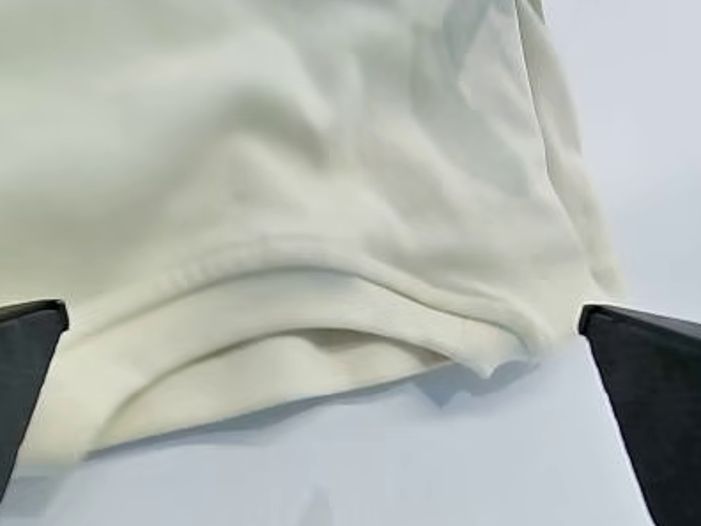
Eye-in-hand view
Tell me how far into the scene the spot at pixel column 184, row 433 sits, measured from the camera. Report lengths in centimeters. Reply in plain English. Looking through the camera, the spot at pixel column 184, row 433 is about 12.2 cm away.
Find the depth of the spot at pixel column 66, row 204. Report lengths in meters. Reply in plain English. The estimated depth of the spot at pixel column 66, row 204 from the camera is 0.113 m.
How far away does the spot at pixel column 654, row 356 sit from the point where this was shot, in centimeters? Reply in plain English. Relative to the camera, the spot at pixel column 654, row 356 sits at a depth of 8.1 cm.
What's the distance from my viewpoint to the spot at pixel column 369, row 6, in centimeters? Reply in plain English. The z-distance from the camera to the spot at pixel column 369, row 6 is 17.9 cm.
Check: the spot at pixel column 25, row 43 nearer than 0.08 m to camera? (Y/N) N.
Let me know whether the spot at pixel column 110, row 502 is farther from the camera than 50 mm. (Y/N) Y.
